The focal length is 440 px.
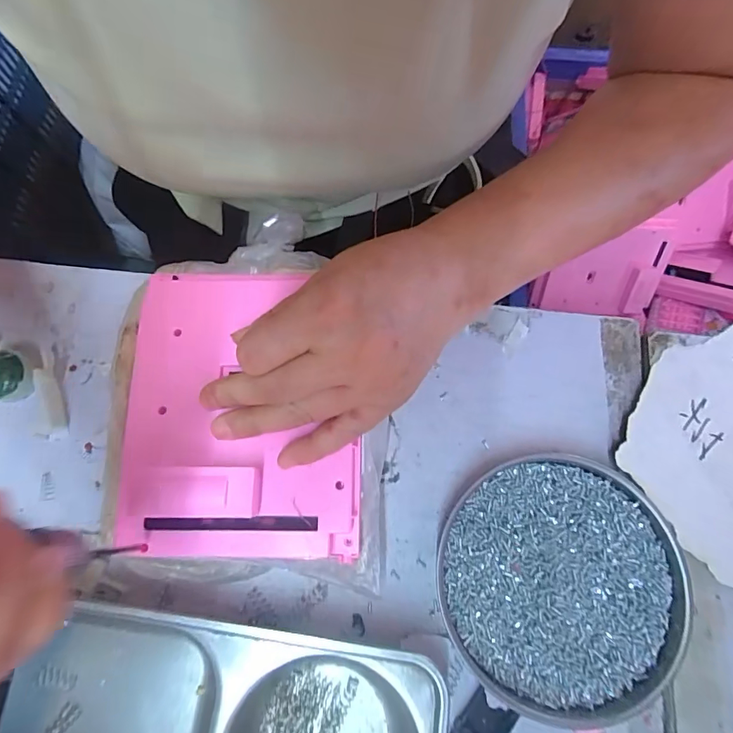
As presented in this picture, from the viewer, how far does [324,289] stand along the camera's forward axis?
19.6 centimetres

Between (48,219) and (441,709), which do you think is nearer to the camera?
(441,709)

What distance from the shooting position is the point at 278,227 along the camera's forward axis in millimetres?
287

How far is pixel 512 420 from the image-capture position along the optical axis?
0.976ft

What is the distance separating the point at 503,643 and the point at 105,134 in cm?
34.6

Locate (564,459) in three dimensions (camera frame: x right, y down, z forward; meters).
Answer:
(0.122, 0.058, 0.279)

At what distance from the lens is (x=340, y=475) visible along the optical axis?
0.228 meters

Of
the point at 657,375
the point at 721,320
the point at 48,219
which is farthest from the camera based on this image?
the point at 48,219

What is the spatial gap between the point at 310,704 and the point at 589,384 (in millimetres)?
262

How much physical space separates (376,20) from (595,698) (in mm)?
348

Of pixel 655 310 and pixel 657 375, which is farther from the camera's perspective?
pixel 655 310

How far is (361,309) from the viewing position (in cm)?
19.4

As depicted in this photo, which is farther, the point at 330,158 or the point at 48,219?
the point at 48,219

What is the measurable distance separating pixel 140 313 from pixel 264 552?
0.510 feet

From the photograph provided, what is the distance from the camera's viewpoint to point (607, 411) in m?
0.301

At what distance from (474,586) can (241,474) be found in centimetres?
15.3

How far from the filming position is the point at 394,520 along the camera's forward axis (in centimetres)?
28.0

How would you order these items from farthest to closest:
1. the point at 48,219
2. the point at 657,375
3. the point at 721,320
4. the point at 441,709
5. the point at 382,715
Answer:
the point at 48,219, the point at 721,320, the point at 657,375, the point at 382,715, the point at 441,709

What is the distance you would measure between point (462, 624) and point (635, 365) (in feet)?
0.669

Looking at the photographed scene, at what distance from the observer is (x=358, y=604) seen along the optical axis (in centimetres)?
26.6

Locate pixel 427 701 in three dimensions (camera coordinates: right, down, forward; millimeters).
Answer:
(30, 169, 223)

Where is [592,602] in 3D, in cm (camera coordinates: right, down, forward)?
(13.0, 13.6, 25.9)

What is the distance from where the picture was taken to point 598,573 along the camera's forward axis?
26.5 centimetres
